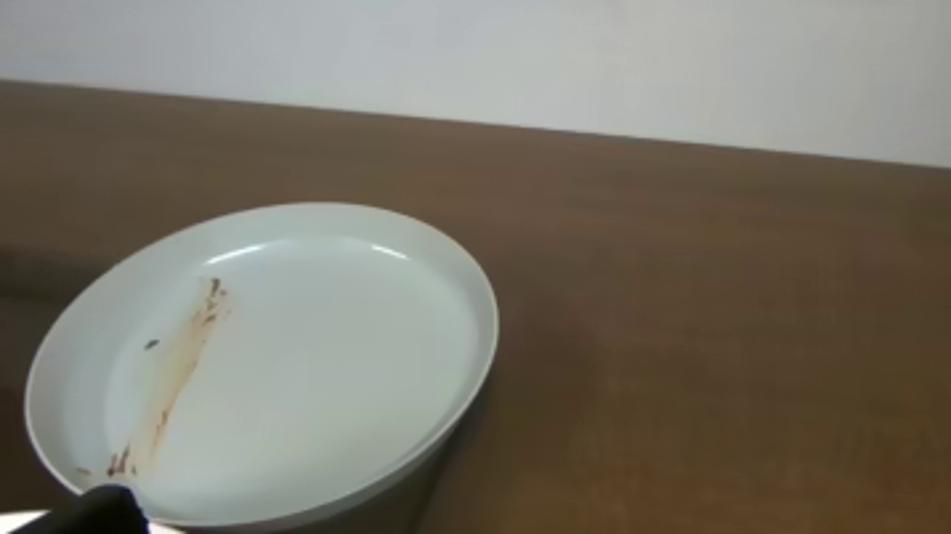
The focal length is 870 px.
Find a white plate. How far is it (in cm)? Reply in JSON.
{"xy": [259, 370], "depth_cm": 37.1}
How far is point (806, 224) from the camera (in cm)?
51.8
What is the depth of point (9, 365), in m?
0.38
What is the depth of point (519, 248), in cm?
48.5
